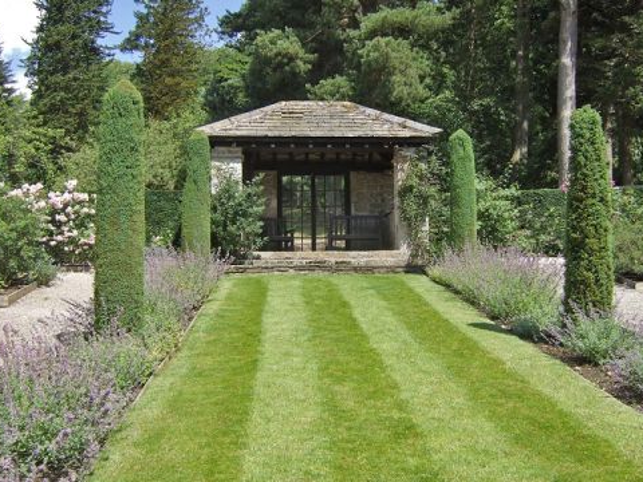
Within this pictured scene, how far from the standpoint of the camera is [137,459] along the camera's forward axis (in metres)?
5.41

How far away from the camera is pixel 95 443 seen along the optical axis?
519cm

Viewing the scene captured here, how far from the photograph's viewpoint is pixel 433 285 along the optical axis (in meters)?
14.8

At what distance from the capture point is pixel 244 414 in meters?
6.36

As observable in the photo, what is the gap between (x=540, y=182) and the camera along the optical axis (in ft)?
87.9

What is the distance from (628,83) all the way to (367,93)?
987 centimetres

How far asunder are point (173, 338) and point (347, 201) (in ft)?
43.2

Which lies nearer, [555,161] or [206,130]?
[206,130]

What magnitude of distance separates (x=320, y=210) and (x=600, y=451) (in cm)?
1667

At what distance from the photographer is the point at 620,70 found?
77.2 ft

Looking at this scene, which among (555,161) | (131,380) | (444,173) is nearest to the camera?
(131,380)

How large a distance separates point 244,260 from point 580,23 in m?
15.7

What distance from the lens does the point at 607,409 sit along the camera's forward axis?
21.0 ft

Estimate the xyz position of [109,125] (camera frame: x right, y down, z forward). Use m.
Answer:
(-2.43, -1.33, 8.55)

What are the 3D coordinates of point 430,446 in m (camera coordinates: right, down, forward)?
(0.82, 1.54, 5.53)

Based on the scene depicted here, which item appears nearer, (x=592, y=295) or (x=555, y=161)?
(x=592, y=295)

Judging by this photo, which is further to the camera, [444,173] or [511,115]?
[511,115]

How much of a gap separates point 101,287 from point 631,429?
5616 millimetres

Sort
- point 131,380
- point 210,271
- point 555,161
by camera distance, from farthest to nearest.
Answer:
point 555,161, point 210,271, point 131,380

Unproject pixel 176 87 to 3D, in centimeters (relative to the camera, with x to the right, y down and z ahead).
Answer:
(-755, -797, 3872)

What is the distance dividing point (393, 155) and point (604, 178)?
38.4ft

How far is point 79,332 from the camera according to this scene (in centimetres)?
796

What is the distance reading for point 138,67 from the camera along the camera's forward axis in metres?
39.8
